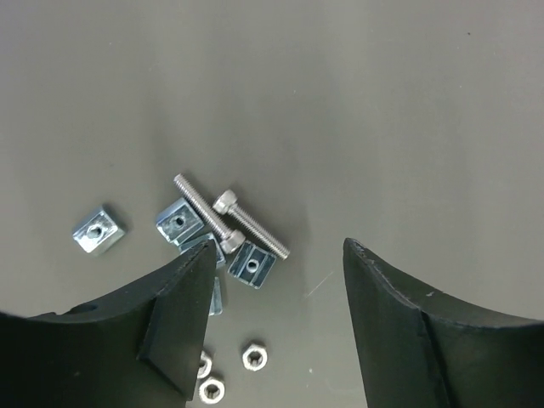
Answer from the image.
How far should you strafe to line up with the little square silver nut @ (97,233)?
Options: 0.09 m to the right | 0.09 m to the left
0.09 m to the left
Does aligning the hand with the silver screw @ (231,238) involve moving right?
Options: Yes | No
No
